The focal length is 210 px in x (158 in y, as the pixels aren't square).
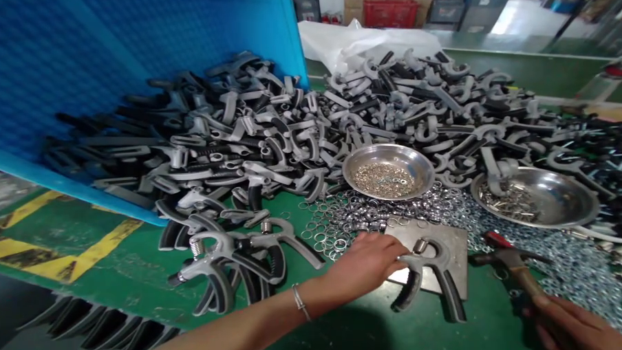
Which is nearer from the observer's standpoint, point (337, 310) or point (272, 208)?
point (337, 310)

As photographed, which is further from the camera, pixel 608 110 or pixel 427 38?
pixel 427 38

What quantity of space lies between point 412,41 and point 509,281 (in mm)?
1019

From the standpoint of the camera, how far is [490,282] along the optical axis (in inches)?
11.61

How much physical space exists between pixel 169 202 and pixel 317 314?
38.3cm

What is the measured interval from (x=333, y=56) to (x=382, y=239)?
900 millimetres

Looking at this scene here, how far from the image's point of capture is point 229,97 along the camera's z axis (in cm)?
53.1

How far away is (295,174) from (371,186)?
0.187 meters

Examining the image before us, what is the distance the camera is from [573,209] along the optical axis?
0.923 ft

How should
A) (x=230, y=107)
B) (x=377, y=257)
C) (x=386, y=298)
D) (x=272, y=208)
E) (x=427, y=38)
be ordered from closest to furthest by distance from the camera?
(x=377, y=257) < (x=386, y=298) < (x=272, y=208) < (x=230, y=107) < (x=427, y=38)

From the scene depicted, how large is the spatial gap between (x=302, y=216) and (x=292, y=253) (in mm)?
94

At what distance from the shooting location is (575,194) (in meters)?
0.292

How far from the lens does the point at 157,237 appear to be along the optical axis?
1.564ft

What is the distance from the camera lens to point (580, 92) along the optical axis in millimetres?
523

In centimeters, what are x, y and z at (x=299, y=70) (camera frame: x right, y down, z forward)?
(-2.6, -39.4, 63.6)

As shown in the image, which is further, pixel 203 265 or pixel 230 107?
pixel 230 107

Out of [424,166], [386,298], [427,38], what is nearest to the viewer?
[386,298]

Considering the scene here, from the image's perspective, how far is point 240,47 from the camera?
66.8 cm

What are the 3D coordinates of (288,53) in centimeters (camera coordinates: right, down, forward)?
(-5.1, -43.1, 60.4)

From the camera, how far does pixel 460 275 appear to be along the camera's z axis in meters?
0.301

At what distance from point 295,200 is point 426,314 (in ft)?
1.144

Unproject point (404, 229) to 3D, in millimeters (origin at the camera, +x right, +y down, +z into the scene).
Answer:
(176, 138, 374)

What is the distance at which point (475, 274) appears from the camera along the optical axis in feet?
1.010
